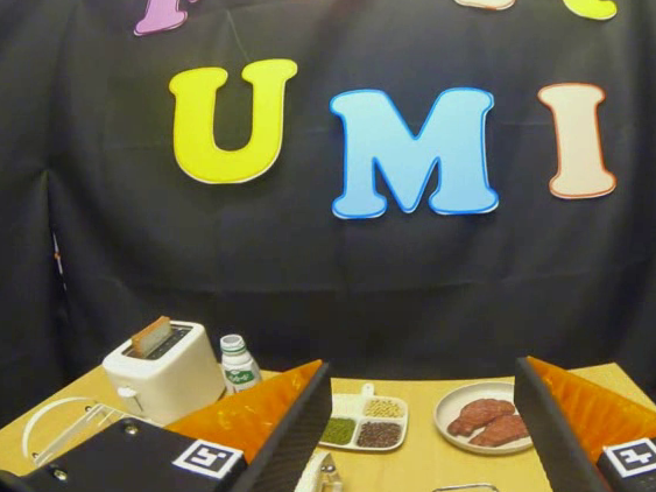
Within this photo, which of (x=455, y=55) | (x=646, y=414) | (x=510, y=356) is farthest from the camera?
(x=510, y=356)

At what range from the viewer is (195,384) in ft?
1.882

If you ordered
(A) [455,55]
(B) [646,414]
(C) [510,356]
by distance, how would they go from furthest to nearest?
(C) [510,356] > (A) [455,55] > (B) [646,414]

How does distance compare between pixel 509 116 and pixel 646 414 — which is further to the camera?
pixel 509 116

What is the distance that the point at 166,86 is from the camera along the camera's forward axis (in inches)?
30.70

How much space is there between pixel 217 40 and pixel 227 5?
0.374 feet

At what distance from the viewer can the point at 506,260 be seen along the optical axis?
0.724 m

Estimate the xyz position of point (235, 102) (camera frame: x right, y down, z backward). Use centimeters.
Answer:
(-21.6, -34.3, -76.0)

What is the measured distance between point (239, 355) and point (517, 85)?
30.58 inches

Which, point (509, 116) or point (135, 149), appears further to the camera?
point (135, 149)

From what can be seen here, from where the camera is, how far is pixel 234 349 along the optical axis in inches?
20.77

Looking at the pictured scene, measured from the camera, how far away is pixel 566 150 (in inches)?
26.00

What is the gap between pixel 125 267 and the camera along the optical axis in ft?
2.857

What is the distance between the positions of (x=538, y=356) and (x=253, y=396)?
0.832 meters

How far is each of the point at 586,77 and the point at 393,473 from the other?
953 mm

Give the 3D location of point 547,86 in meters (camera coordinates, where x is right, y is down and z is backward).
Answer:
(0.448, -0.391, -0.645)

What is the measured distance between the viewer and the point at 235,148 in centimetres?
77.7

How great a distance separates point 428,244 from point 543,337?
1.208 ft

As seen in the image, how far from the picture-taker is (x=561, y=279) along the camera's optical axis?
0.709 meters

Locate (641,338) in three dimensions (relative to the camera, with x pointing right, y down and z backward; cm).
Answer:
(73.8, 29.1, -67.8)

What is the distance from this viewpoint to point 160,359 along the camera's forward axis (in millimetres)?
517

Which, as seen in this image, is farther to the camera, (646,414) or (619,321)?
(619,321)

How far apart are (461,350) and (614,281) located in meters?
0.398
